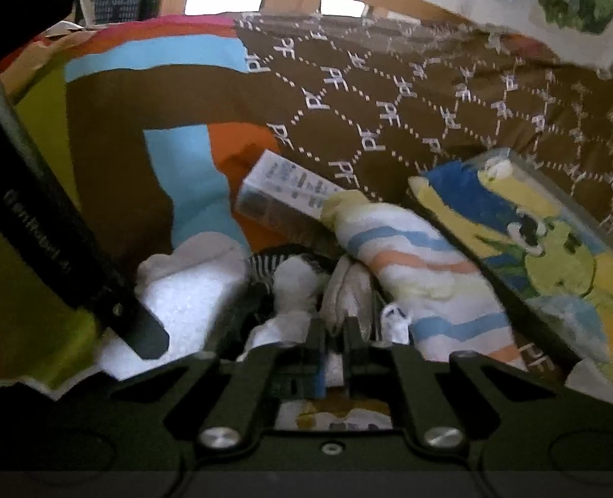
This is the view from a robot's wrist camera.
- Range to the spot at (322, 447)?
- 5.8 centimetres
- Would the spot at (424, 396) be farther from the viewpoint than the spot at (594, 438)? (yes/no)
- yes
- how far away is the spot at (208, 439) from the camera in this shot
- 5.7 centimetres
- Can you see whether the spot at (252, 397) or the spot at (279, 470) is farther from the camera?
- the spot at (252, 397)
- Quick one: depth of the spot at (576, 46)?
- 85.4 centimetres
